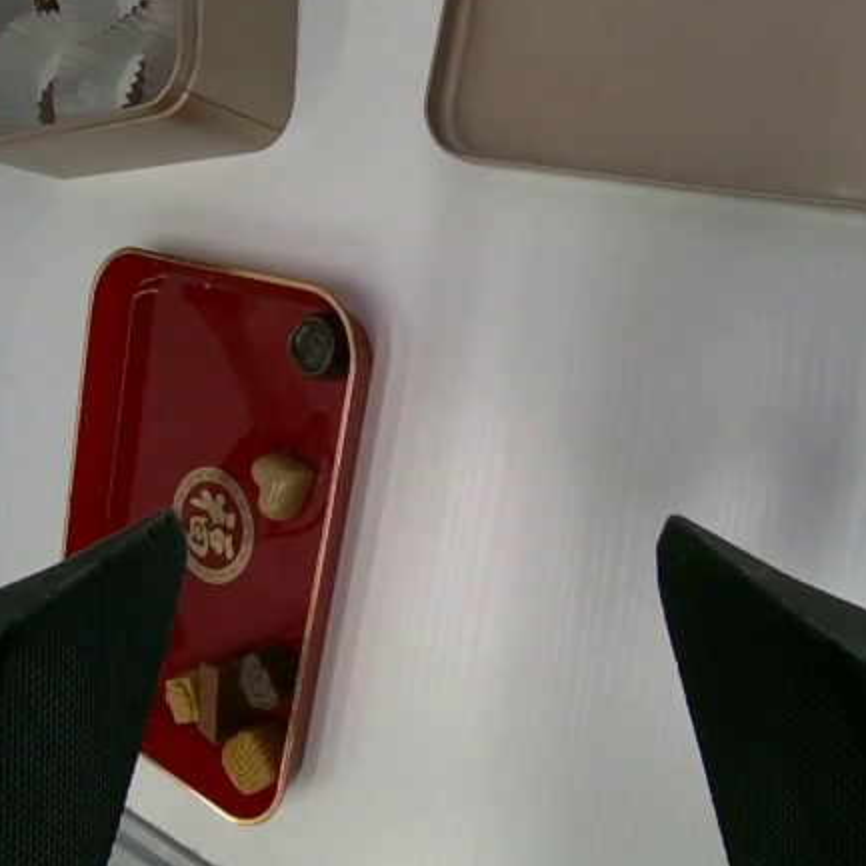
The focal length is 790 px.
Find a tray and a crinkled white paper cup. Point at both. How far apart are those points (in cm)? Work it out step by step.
Tray: at (197, 389), depth ≈ 37.0 cm
Crinkled white paper cup: at (19, 59), depth ≈ 38.8 cm
Offset across the image ≈ 19.2 cm
Depth offset = 38.8 - 37.0 = 1.8 cm
Total distance = √(offset across the image² + depth offset²) = √(19.2² + 1.8²) = 19.3 cm
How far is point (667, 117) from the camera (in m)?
0.253
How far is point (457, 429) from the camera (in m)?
0.299
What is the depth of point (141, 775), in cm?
41.1
